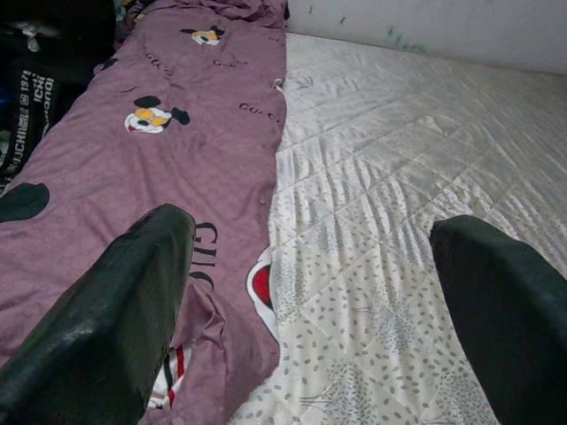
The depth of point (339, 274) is 56 cm.
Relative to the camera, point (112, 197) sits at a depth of 56 cm.
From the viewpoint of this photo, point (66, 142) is 66 cm away.
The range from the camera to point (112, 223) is 52 cm.
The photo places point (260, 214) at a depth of 58 cm.
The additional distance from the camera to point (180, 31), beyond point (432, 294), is 51 cm.
